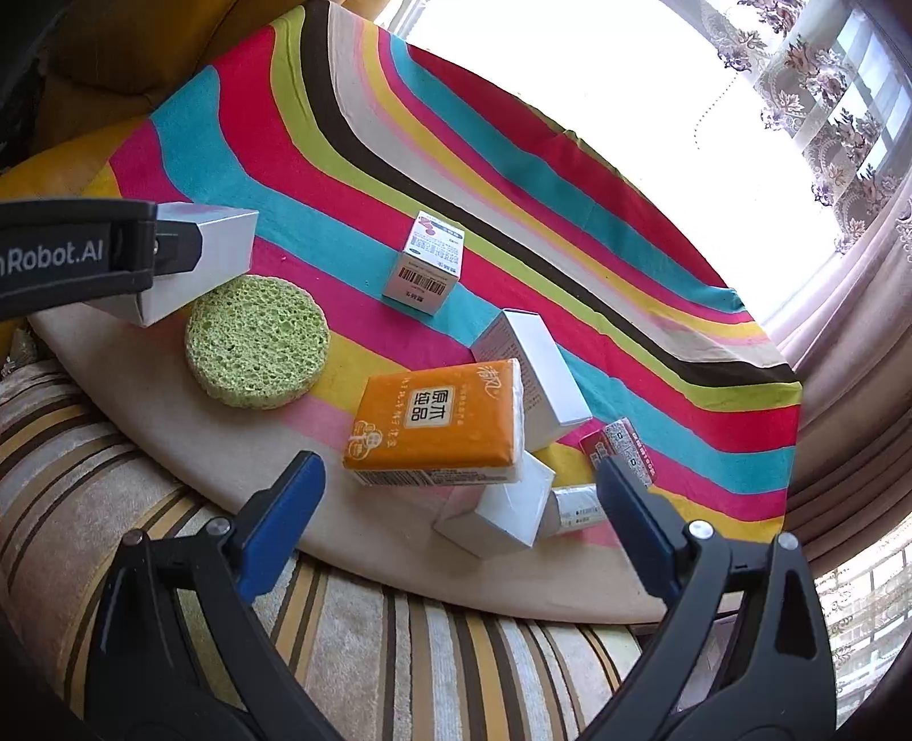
[INFO] the small white box @ (x=502, y=507) to the orange tissue pack @ (x=435, y=422) dist: 1.8 inches
[INFO] the orange tissue pack physical width: 2.0 inches
[INFO] front-most of the long white box @ (x=536, y=375), the orange tissue pack: The orange tissue pack
[INFO] 3D distance between the barcode box @ (x=428, y=264) and the striped rug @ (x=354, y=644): 8.0 inches
[INFO] the green round sponge observed depth: 5.8 inches
